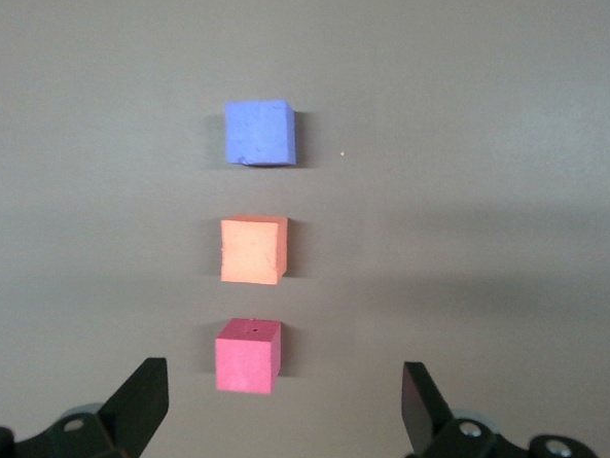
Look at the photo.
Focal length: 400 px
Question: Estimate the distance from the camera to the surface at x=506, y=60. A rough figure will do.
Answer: Around 405 mm.

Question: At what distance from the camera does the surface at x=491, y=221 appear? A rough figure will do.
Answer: The depth is 427 mm.

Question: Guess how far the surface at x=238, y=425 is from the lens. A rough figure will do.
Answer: 493 mm from the camera.

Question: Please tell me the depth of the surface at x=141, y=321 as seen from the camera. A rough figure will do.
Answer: It's 489 mm away.

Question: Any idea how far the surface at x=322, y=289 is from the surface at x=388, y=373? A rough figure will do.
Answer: Looks like 126 mm.

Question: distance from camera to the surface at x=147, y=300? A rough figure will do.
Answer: Close to 484 mm.

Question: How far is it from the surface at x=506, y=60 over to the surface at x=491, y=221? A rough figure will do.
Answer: Straight line: 167 mm.

